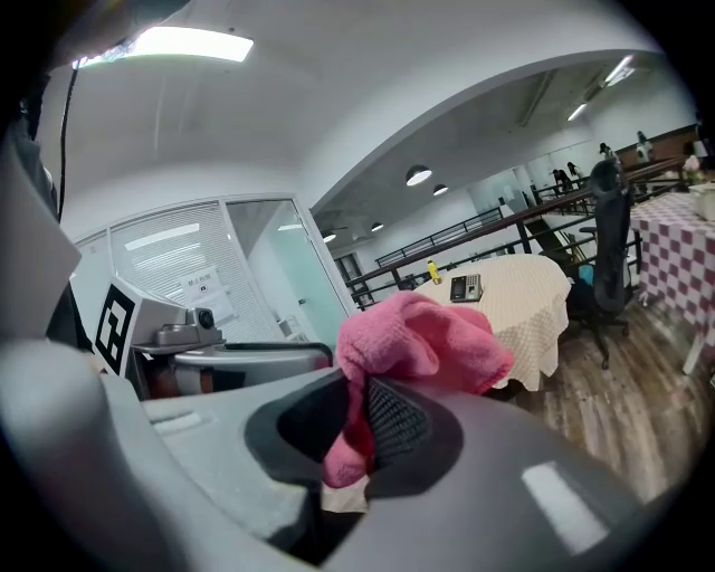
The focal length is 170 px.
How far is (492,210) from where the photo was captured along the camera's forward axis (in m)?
5.256

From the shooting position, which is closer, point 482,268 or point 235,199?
point 482,268

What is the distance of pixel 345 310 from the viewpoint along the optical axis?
2.360 metres

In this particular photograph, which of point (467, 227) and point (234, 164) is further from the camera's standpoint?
point (467, 227)

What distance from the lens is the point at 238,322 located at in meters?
1.369

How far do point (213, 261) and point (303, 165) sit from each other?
191.3cm

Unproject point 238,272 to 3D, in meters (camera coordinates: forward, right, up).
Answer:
(1.465, -1.199, 0.156)

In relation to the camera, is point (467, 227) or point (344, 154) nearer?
point (344, 154)

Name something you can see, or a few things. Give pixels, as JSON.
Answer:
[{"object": "pink cloth", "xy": [419, 341]}]

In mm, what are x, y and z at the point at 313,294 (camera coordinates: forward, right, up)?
(2635, -733, -107)

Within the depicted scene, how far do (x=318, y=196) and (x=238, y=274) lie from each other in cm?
150.5

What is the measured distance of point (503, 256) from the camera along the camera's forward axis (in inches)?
42.48

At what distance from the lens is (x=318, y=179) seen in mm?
2091

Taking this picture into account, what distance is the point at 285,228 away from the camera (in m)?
2.339

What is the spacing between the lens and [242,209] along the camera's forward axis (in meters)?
1.683

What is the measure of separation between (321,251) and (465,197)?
21.669ft

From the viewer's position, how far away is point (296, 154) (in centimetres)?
218.8

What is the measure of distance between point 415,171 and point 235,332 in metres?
3.669
